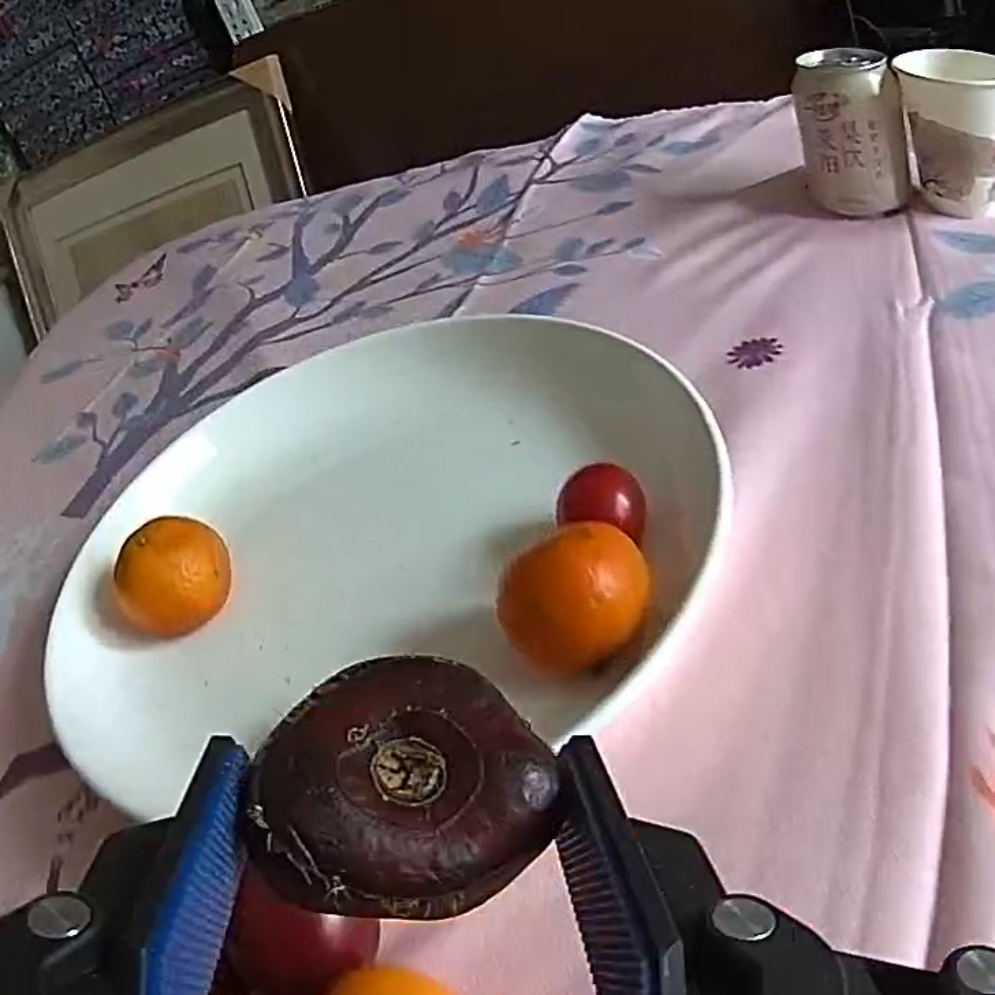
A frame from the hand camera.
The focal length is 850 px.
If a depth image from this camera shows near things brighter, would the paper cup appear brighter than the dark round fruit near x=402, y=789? No
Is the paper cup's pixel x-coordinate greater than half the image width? Yes
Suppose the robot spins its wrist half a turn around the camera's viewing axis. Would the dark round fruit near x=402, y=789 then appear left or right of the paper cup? Right
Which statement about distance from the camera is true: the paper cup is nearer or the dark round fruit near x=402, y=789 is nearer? The dark round fruit is nearer
